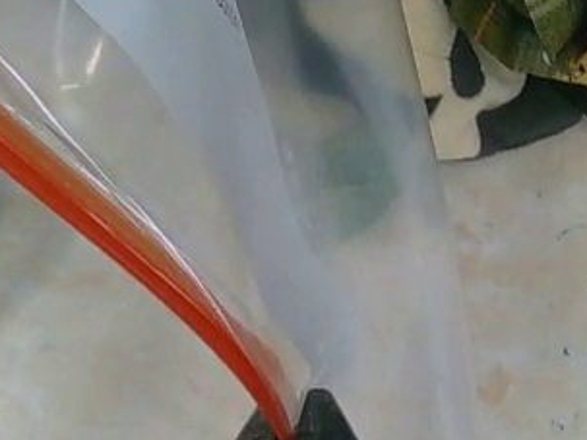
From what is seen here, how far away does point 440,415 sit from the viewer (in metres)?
0.339

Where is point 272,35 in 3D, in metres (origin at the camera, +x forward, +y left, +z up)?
(0.326, 0.009, 0.076)

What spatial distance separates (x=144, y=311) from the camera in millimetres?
362

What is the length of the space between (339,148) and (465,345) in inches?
4.26

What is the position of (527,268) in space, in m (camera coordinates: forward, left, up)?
(0.355, -0.111, -0.023)

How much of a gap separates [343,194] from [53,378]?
16.2 cm

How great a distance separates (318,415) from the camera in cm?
12.0

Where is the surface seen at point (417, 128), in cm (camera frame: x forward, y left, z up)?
(35.9, -5.8, 4.2)

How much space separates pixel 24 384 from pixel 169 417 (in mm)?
72

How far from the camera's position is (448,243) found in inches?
14.15

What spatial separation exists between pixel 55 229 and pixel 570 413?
0.853 feet

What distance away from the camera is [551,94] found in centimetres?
35.9

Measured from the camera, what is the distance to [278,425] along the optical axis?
114 mm

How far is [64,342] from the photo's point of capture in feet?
1.185

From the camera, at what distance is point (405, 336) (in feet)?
1.134

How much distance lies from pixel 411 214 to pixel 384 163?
27 millimetres

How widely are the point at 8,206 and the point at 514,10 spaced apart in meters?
0.252

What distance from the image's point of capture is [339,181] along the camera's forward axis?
0.356 m
